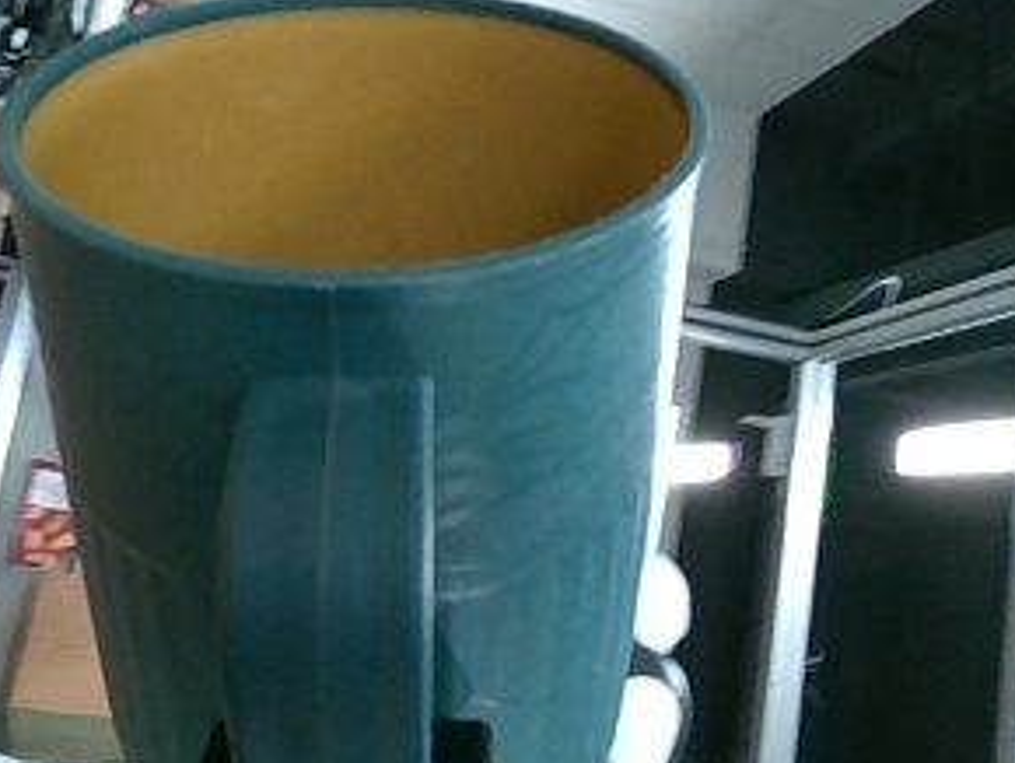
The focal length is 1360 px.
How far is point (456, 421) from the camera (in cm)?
12.1
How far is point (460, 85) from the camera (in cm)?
18.1
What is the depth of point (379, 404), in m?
0.117
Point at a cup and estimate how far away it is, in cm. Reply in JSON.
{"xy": [358, 236], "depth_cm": 18.9}
